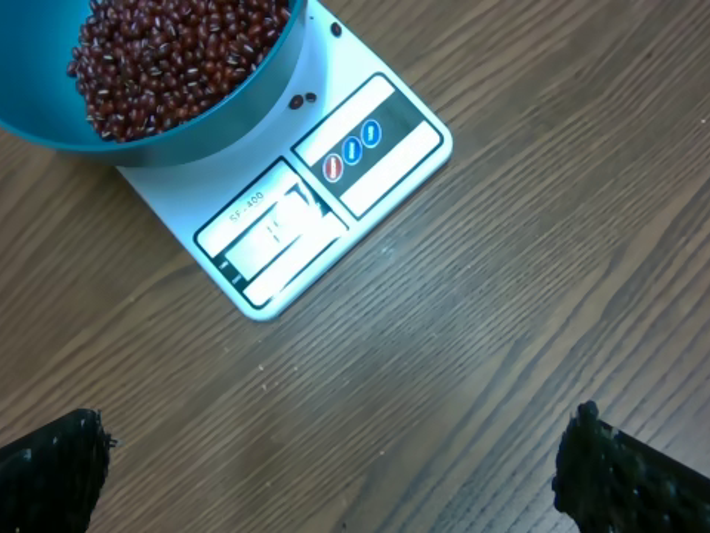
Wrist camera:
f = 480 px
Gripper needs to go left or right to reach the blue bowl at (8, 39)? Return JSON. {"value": "left"}
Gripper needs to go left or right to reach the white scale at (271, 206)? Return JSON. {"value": "left"}
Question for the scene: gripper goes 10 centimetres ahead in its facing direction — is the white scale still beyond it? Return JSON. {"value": true}
